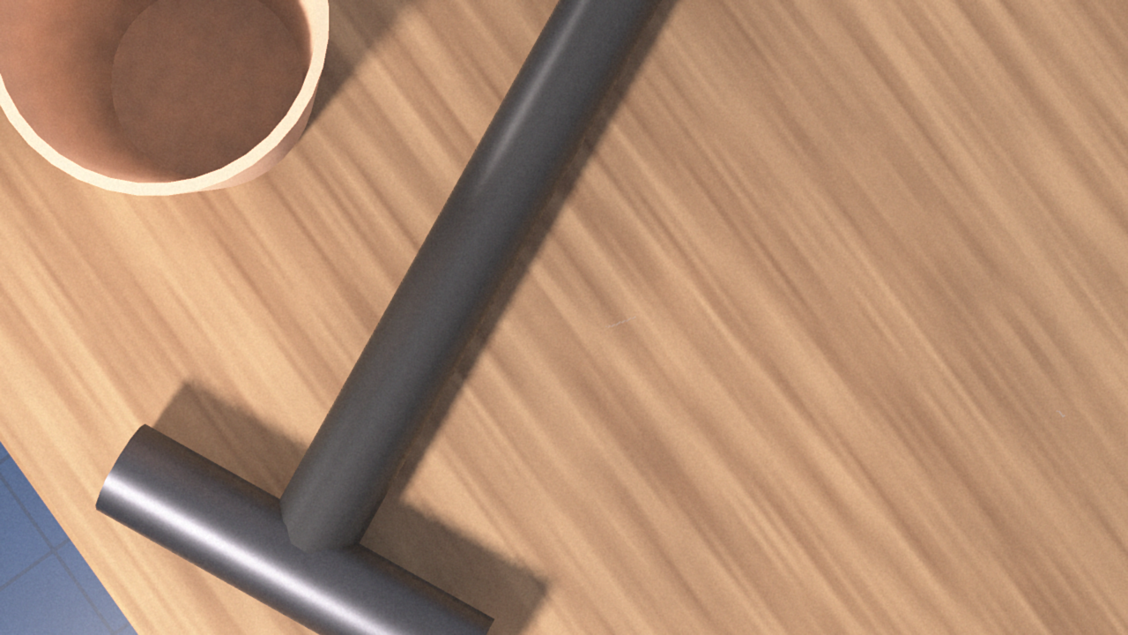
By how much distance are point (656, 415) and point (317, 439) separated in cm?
9.5

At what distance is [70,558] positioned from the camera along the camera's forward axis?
165.1cm

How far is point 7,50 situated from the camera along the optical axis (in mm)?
719

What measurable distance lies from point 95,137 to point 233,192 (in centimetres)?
5.6

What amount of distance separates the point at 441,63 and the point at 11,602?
2.986 feet

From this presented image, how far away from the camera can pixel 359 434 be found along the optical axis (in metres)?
0.784

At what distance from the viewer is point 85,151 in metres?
0.739

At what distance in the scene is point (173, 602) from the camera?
31.76 inches

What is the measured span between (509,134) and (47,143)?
13.9 cm

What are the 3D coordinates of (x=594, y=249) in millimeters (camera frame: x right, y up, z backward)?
(9, 19, -813)

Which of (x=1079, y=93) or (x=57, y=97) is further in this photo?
(x=1079, y=93)

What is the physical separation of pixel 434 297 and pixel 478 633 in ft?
0.300

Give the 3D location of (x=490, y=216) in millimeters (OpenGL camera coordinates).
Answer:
(-20, 27, -788)

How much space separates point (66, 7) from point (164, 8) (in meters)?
0.055

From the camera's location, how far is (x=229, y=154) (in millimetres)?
810

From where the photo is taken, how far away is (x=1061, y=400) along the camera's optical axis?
0.810m

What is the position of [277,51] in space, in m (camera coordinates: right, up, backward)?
(-0.080, 0.074, -0.812)

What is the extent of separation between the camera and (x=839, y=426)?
809mm

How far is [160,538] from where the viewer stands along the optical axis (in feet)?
2.584

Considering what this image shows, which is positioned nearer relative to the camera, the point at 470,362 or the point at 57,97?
the point at 57,97
